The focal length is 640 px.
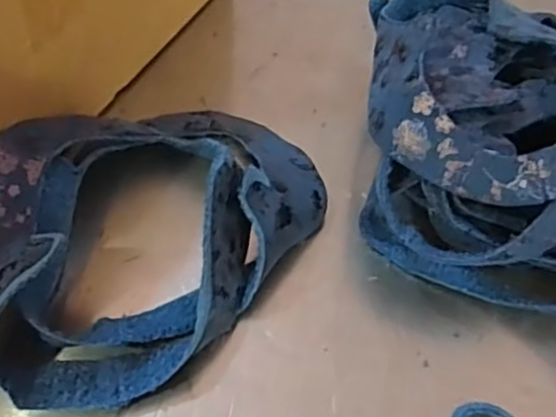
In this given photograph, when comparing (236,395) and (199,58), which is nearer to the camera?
(236,395)

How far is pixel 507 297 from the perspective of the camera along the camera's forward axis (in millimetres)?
423

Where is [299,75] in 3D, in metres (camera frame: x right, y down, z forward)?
(0.020, -0.123, 0.591)

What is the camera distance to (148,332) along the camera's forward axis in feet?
1.27

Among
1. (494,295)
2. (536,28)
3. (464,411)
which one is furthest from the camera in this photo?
(536,28)

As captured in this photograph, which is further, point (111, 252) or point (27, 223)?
point (111, 252)

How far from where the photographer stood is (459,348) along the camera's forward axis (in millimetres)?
409

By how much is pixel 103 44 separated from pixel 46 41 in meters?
0.07

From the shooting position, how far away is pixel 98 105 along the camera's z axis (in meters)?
0.53

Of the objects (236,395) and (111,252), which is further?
(111,252)

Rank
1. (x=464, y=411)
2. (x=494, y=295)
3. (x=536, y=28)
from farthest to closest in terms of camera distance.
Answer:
(x=536, y=28)
(x=494, y=295)
(x=464, y=411)

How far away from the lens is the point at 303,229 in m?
0.44

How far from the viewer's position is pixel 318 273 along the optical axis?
0.45m

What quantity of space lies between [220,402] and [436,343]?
0.14m

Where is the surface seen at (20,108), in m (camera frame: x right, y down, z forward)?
(-0.177, -0.069, 0.437)

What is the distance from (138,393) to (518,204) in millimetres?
254

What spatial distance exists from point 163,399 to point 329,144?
248 mm

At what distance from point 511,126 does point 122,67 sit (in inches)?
12.56

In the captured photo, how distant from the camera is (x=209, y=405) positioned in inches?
14.89

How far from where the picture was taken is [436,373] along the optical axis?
1.300 feet

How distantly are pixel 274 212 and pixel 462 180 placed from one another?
0.396 feet

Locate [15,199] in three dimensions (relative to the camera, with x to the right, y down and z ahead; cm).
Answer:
(-16.7, -0.6, 40.6)

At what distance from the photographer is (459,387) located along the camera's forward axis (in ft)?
1.28
